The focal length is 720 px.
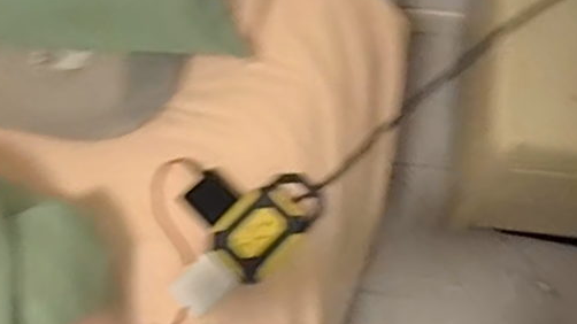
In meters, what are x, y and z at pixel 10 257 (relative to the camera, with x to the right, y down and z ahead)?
(-0.278, 0.096, 0.727)

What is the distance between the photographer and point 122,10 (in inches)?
32.47

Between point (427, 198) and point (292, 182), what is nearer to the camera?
point (292, 182)

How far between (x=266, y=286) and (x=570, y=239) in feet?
2.237

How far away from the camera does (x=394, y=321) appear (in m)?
1.295

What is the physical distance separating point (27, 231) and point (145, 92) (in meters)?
0.231

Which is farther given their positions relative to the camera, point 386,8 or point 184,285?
point 386,8

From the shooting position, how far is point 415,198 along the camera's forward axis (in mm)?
1347

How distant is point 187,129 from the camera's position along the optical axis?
0.907 m

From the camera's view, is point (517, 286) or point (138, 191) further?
point (517, 286)

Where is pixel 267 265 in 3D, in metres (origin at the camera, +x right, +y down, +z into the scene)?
(-0.025, 0.123, 0.846)

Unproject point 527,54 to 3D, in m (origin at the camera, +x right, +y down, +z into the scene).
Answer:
(0.290, -0.131, 0.862)

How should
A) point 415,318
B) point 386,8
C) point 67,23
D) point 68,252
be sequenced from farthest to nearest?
point 415,318, point 386,8, point 67,23, point 68,252

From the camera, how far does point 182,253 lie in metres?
0.873

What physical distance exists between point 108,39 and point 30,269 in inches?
11.18

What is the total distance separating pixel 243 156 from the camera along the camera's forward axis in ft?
2.930

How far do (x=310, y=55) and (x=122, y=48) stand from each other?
0.769 ft

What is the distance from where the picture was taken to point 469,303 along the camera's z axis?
4.367 ft

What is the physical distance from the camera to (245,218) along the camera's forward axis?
840 mm

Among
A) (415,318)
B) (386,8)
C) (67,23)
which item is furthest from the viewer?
(415,318)

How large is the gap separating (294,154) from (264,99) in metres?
0.079

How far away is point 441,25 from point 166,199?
754 millimetres

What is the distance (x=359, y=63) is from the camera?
96.8cm
